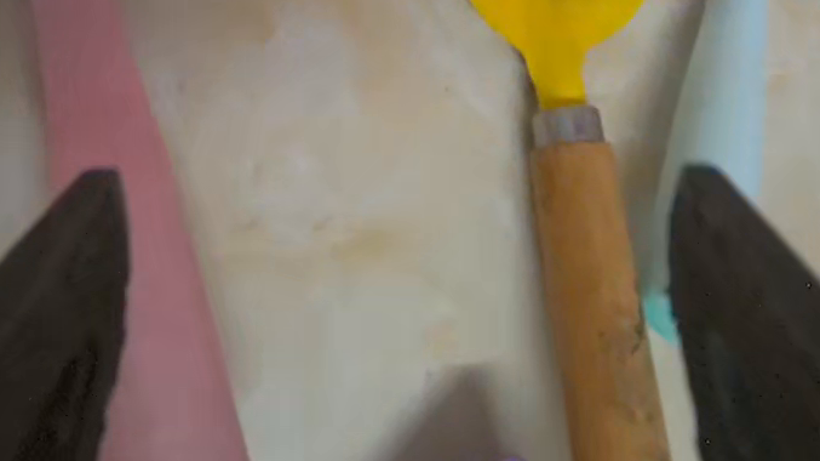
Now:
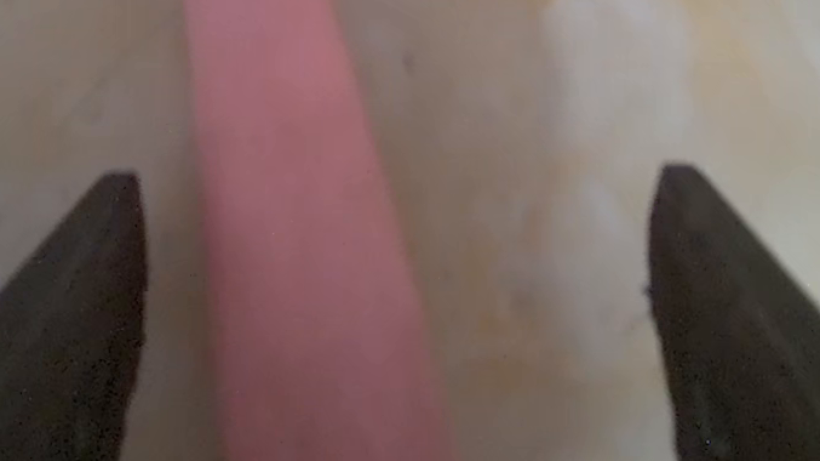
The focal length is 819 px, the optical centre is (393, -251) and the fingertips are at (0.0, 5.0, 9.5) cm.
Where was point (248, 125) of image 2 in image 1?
[80, 119]
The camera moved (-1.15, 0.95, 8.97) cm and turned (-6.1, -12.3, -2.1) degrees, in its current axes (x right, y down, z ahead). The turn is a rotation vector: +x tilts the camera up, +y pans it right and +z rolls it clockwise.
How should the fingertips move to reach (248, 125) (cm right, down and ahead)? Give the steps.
Same point in image 1: (80, 119)
Lens distortion: small, but non-square pixels can throw off triangulation
Depth by eye ≈ 9.5 cm
Right of the camera ≈ -1.7 cm
Down from the camera ≈ 4.1 cm
Offset = (right, down, depth) − fingertips = (-1.7, 4.1, 9.5) − (0.0, 5.0, 9.5) = (-1.7, -0.9, 0.0) cm
Would closing now pinch that exact spot? yes
